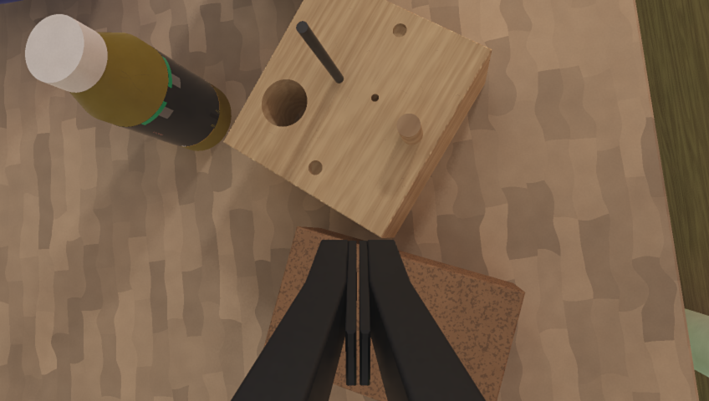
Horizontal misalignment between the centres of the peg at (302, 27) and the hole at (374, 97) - 2.2 cm
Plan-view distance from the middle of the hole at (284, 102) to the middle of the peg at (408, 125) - 6.9 cm
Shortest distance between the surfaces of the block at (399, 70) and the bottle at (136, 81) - 3.0 cm
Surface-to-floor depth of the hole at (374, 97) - 0.7 cm
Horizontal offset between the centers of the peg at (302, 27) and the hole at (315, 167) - 4.7 cm
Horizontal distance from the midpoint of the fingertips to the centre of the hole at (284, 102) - 9.8 cm
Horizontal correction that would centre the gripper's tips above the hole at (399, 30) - 11.0 cm
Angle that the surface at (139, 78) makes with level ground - 66°
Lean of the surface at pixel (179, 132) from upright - 0°
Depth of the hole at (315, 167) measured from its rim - 0.5 cm
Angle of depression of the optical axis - 77°
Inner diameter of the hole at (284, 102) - 2.5 cm
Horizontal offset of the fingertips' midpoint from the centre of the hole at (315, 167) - 6.0 cm
